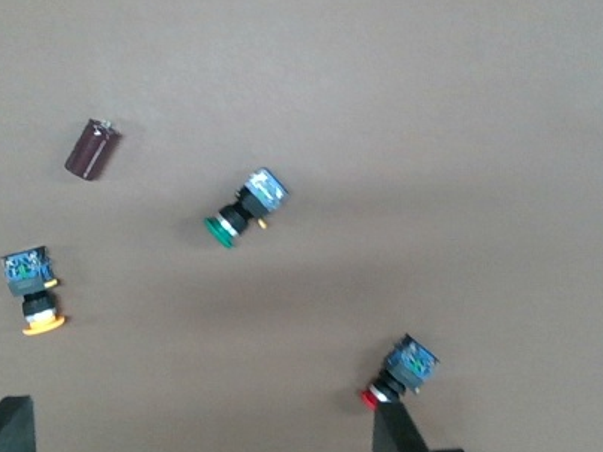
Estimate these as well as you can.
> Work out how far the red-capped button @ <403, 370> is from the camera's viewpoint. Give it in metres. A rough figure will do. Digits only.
0.56
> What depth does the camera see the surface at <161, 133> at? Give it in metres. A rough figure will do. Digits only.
0.53
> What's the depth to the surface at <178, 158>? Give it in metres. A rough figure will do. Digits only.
0.54
